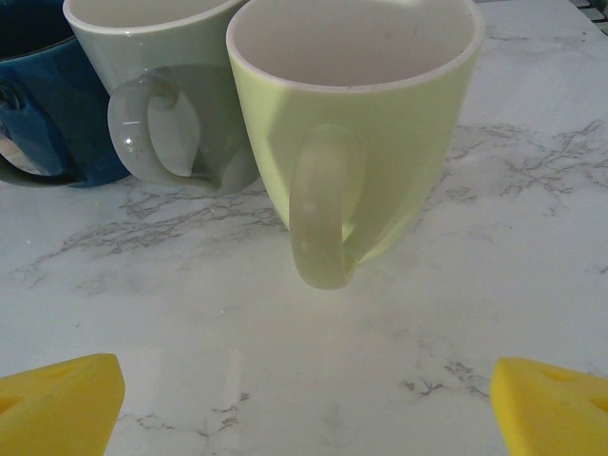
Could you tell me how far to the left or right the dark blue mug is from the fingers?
Left: 12.0cm.
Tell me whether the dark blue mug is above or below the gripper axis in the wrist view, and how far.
Up: 5.7cm.
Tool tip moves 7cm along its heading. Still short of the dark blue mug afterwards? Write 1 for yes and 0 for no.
1
